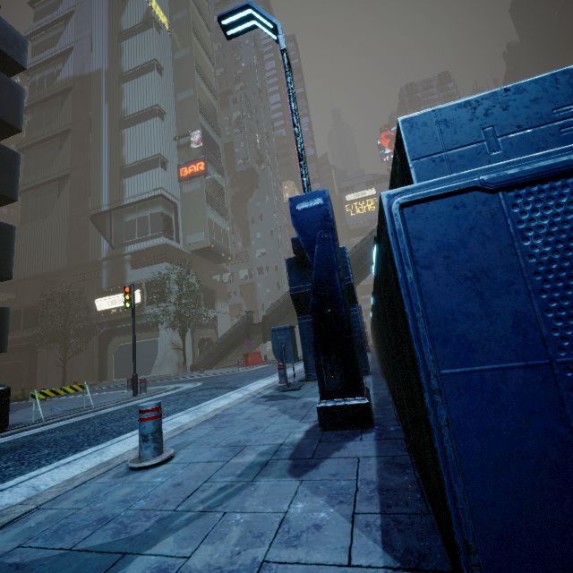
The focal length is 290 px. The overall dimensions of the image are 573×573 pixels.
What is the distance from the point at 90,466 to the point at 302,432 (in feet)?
8.08

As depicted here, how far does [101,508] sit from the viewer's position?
219 cm

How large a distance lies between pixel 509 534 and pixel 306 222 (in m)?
3.40

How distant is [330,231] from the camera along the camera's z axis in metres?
3.77

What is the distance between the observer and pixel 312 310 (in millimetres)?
3641

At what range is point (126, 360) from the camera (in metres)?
26.4

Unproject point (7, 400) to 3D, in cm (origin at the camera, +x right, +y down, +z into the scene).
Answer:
(-609, 249, 626)

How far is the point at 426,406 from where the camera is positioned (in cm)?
113

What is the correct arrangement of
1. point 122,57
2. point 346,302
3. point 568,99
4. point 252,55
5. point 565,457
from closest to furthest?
point 565,457, point 568,99, point 346,302, point 122,57, point 252,55

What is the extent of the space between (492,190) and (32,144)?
1971 inches

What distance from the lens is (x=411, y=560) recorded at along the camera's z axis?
1.29 meters

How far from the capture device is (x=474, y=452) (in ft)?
3.50

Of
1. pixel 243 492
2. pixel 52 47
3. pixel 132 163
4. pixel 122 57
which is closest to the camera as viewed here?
pixel 243 492

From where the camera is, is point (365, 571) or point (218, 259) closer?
point (365, 571)

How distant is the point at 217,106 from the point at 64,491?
1818 inches

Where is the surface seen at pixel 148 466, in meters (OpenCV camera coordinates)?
(-1.44, 1.86, 2.97)

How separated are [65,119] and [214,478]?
46194mm

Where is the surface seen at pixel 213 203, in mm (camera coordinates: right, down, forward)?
(-8285, -9404, 32531)

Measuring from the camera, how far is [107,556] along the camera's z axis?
1.61 m

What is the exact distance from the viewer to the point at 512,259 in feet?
3.72

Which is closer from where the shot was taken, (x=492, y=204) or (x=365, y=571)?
(x=492, y=204)

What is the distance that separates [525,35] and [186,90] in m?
96.3

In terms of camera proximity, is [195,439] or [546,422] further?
[195,439]
